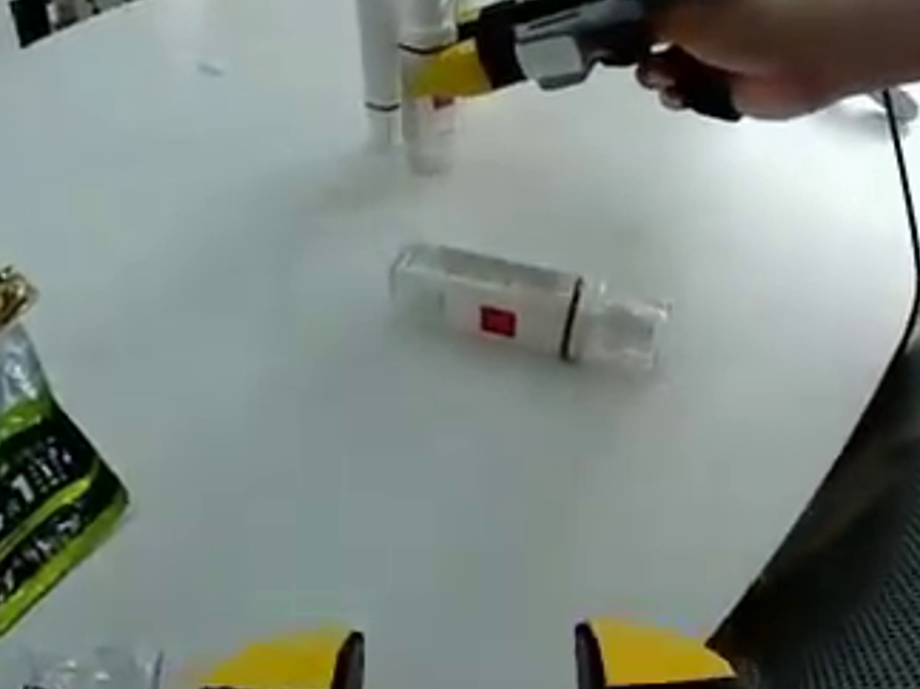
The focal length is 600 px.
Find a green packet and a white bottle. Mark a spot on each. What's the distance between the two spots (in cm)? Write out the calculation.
Green packet: at (7, 496), depth ~ 20.1 cm
White bottle: at (551, 311), depth ~ 24.8 cm
Offset in the image plane ~ 24.7 cm
Depth offset = 24.8 - 20.1 = 4.7 cm
Distance = sqrt(offset in the image plane**2 + depth offset**2) = sqrt(24.7**2 + 4.7**2) = 25.1 cm
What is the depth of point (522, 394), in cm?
24.4
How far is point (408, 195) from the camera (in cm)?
34.1
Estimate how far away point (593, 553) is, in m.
0.197
